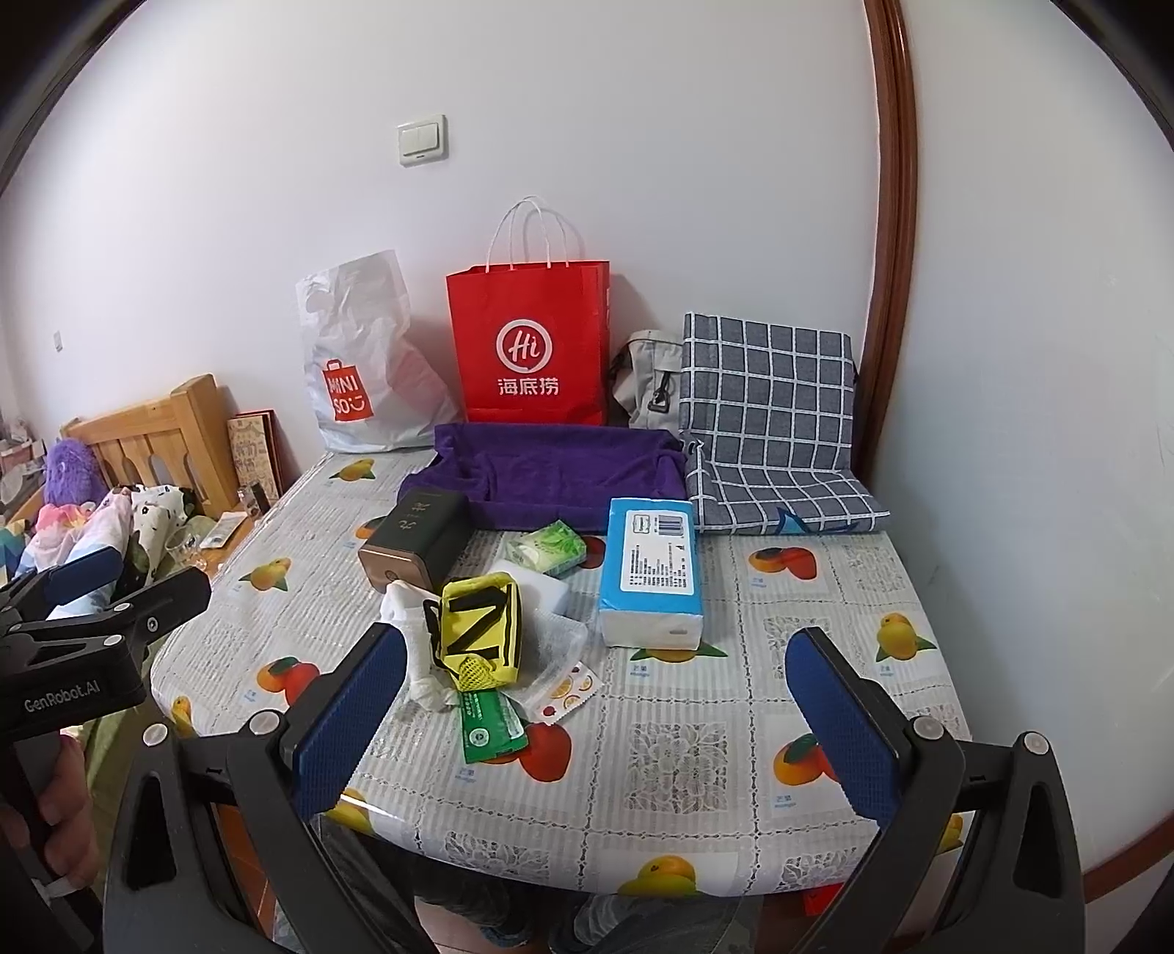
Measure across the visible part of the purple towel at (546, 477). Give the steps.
Physical span ≈ 35.3 cm
Edge pixels: (417, 473), (683, 482)
Span in the image = sqrt((683 - 417)^2 + (482 - 473)^2) = 266 px
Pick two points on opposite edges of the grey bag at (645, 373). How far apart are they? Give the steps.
Physical span ≈ 15.0 cm
Edge pixels: (644, 428), (646, 330)
Span in the image = sqrt((646 - 644)^2 + (428 - 330)^2) = 98 px
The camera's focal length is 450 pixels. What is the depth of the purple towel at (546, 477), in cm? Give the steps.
Distance from the camera = focal length * physical span / span in the image = 450 * 35.3 / 266 = 59.7 cm
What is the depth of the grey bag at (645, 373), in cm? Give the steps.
Distance from the camera = focal length * physical span / span in the image = 450 * 15.0 / 98 = 68.9 cm
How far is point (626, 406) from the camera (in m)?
0.705
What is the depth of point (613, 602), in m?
0.376
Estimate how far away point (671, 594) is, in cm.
38.0
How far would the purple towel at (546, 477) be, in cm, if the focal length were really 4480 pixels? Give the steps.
Distance from the camera = focal length * physical span / span in the image = 4480 * 35.3 / 266 = 594.5 cm
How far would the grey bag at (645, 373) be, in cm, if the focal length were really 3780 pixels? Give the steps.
Distance from the camera = focal length * physical span / span in the image = 3780 * 15.0 / 98 = 578.6 cm
